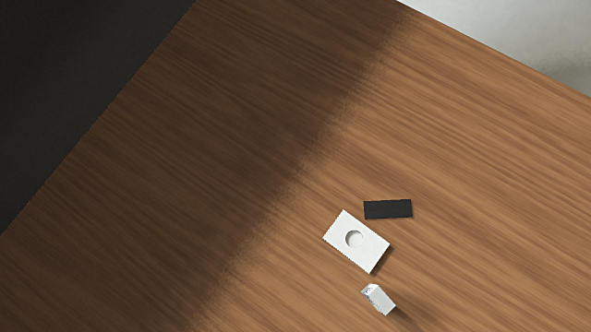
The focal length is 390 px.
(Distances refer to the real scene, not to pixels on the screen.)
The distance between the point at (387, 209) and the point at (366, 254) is 0.07 metres.
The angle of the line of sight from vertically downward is 16 degrees.
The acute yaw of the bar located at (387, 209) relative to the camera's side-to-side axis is 2 degrees.
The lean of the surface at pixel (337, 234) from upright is 90 degrees.
